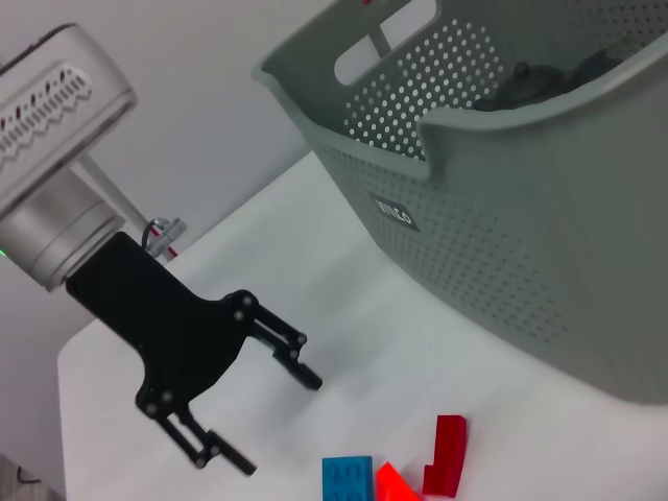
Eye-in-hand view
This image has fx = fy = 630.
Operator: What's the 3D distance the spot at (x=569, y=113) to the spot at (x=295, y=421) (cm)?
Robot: The distance is about 32.3cm.
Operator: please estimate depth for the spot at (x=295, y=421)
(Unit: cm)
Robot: Its depth is about 46.5cm.
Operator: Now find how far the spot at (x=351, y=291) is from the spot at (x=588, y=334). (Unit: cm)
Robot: Best guess: 27.3cm.
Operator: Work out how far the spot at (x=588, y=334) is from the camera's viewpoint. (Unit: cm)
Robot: About 29.7cm from the camera.
